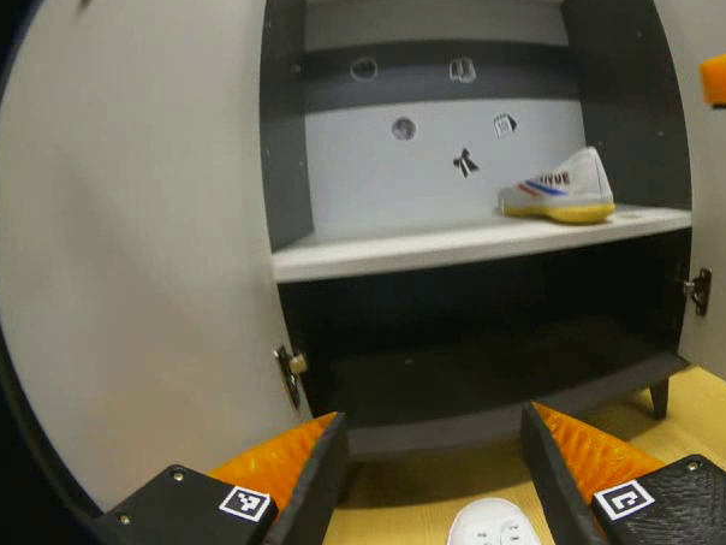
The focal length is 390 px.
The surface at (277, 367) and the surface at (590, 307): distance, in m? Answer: 0.469 m
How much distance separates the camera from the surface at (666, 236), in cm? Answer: 35.2 cm
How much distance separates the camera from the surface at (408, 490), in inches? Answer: 14.5 in
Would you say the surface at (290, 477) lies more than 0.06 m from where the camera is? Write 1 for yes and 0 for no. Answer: 1
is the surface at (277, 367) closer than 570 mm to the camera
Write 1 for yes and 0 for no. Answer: 1
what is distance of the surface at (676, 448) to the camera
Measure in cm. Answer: 30.1 cm
